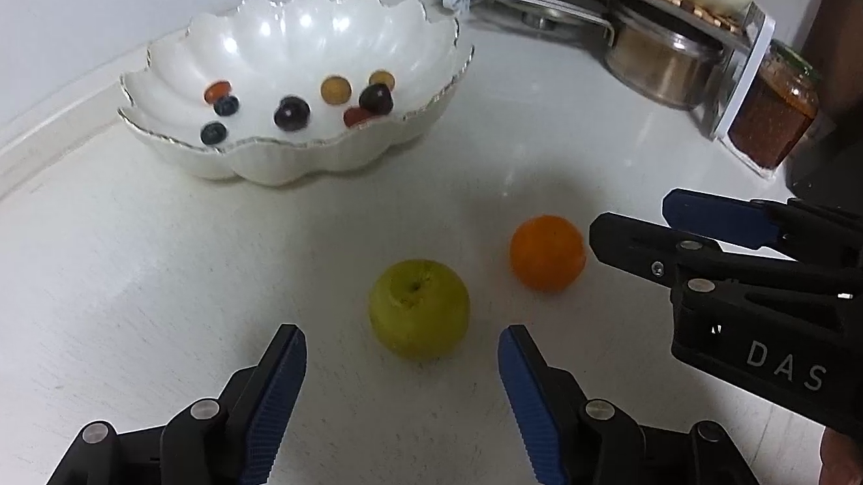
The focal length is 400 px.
After the green apple and the orange near x=549, y=255 trade places, the green apple ends up on which side of where it started in the image, right or left?
a) right
b) left
a
In a Ken Burns effect going from the orange near x=549, y=255 to the green apple, does the view drift left or right?
a) right
b) left
b
Were the photo reflected across its horizontal midline, where would the white scalloped bowl near x=274, y=49 end up, left or right?
a) left
b) right
a
